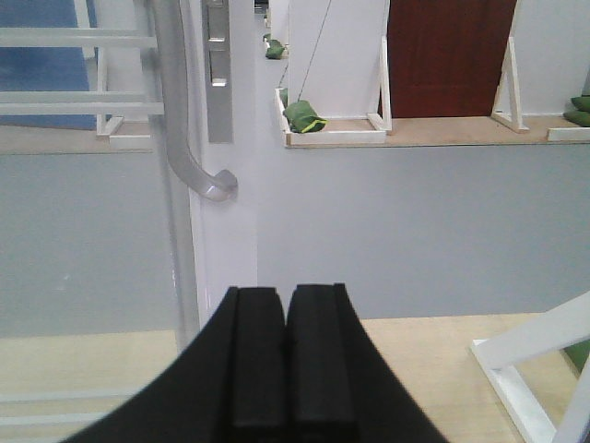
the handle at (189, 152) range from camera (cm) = 46
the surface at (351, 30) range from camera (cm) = 288
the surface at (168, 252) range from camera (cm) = 55
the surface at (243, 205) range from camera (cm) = 53
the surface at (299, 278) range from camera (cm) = 157
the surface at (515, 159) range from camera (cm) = 255
